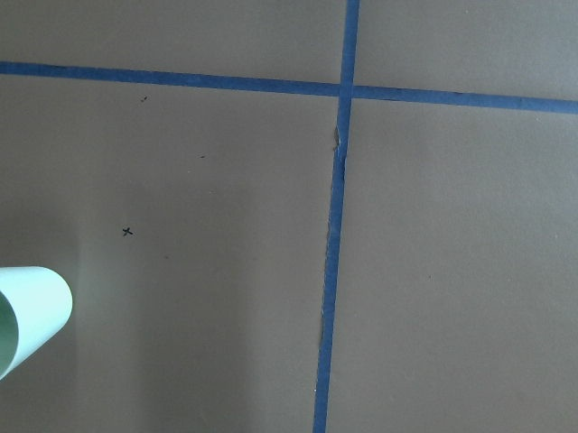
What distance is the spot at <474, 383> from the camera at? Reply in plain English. Depth: 33.3 cm.
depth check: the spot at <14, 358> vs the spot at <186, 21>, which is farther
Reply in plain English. the spot at <186, 21>
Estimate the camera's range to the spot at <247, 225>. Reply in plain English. It's 33.0 cm away.
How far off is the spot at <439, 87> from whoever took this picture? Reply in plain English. That's 32.6 cm.
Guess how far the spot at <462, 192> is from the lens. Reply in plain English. The depth is 32.8 cm.
